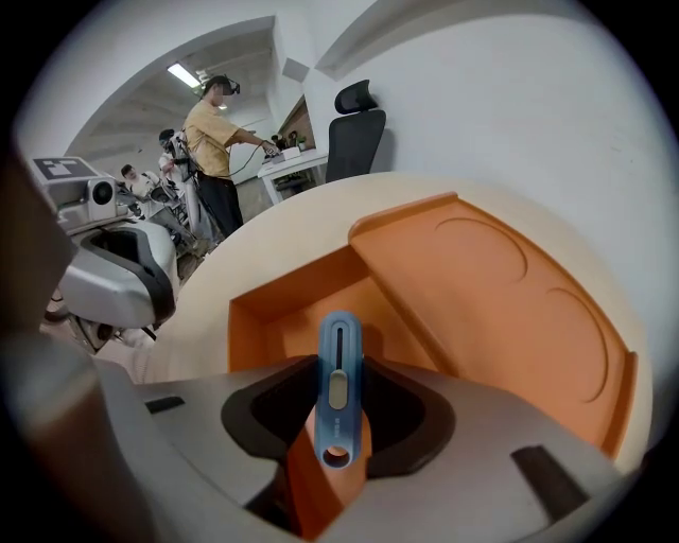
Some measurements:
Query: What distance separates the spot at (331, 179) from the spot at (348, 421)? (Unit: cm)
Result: 127.8 centimeters
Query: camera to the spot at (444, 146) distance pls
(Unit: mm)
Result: 492 millimeters
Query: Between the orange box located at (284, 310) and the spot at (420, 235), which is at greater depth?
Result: the orange box located at (284, 310)
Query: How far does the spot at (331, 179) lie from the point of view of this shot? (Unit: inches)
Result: 42.7 inches
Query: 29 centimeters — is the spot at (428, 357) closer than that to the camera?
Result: yes
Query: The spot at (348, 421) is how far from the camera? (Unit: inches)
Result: 3.1 inches
